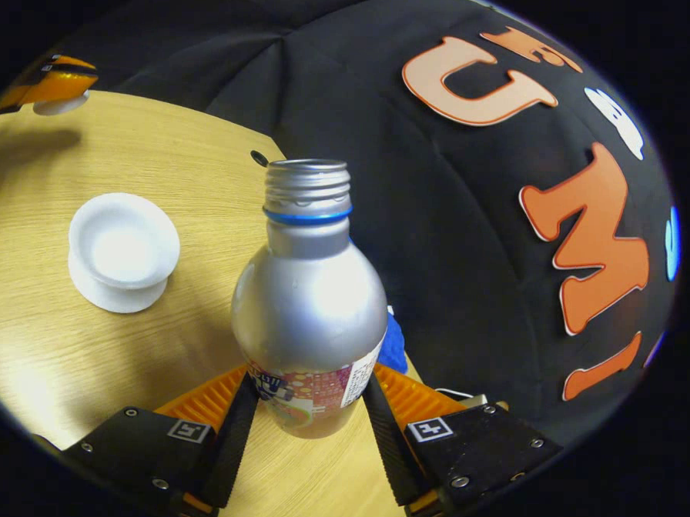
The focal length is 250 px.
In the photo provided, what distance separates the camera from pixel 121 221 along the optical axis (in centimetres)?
15.7

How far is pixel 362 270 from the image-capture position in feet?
0.291

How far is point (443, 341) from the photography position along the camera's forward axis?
0.484 m

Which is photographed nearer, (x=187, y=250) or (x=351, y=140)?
(x=187, y=250)

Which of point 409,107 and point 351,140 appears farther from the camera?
point 351,140

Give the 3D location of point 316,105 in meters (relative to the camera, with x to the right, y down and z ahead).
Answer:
(-0.056, -0.457, 0.533)

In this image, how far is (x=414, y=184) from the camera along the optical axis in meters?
0.468

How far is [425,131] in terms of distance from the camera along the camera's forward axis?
0.434 metres

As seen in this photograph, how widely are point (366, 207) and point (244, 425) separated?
0.501 meters

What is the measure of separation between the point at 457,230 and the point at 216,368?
0.452 meters

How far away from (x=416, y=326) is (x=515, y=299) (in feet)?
0.745

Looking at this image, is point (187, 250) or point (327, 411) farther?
point (187, 250)

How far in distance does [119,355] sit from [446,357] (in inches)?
22.35

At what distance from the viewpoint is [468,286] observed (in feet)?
1.450

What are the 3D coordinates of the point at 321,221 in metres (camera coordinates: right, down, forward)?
(-0.007, -0.013, 0.074)

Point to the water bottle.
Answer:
[309, 305]

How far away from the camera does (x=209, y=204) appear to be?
12.01 inches

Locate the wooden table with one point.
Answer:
(43, 360)

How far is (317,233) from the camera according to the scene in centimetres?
7.6
